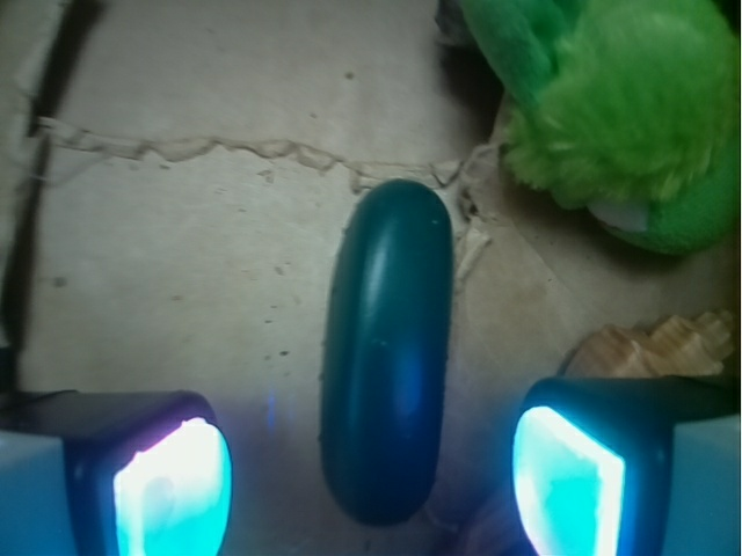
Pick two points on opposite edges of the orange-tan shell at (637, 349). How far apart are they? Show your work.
Physical span ≈ 3.2 cm
Opposite edges: (572, 355), (732, 341)
Span in the image = √((732 - 572)² + (355 - 341)²) = 161 px
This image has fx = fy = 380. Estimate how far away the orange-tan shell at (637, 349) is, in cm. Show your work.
Depth = focal length · physical span / span in the image = 380 · 3.2 / 161 = 7.6 cm
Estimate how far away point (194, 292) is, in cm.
9.1
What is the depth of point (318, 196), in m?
0.09
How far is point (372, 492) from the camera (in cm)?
7.2
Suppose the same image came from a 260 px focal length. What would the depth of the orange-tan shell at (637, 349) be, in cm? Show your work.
Depth = focal length · physical span / span in the image = 260 · 3.2 / 161 = 5.2 cm
